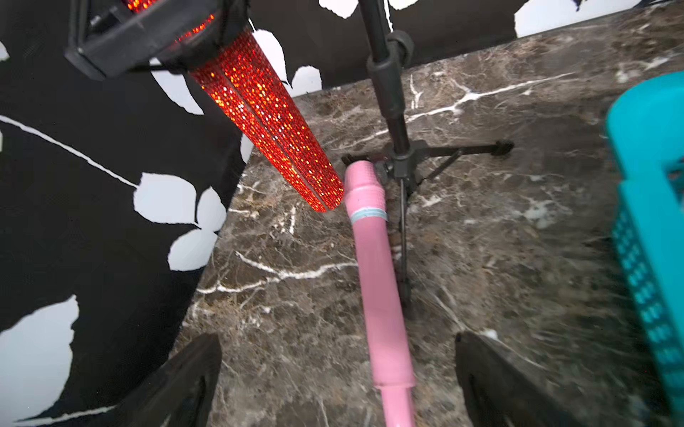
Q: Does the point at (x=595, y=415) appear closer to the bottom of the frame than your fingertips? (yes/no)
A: Yes.
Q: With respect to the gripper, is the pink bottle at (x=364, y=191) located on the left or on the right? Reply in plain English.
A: Aligning the TCP with the pink bottle at (x=364, y=191) requires a shift to the right.
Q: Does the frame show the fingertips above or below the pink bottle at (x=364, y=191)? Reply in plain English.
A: The fingertips appear below the pink bottle at (x=364, y=191) in the frame.
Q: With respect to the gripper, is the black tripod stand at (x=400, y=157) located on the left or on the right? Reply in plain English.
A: Aligning the TCP with the black tripod stand at (x=400, y=157) requires a shift to the right.
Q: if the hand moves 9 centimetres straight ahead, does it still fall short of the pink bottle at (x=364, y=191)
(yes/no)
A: Yes
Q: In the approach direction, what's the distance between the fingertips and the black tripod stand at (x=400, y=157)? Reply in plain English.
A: Ignoring sideways offset, the black tripod stand at (x=400, y=157) is ahead of the fingertips along the approach axis by 13.7 centimetres.
